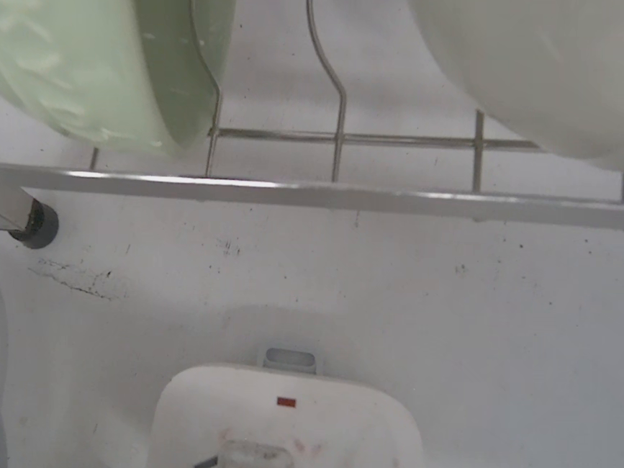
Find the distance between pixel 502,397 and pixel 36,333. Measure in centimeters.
I'd say 16cm.
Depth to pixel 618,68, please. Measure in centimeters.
It's roughly 8cm from the lens.
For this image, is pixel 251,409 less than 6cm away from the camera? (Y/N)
N
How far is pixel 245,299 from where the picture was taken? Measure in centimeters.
It's 17cm away.
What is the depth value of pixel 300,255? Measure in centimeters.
18cm from the camera.
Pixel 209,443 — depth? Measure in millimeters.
Around 134mm.
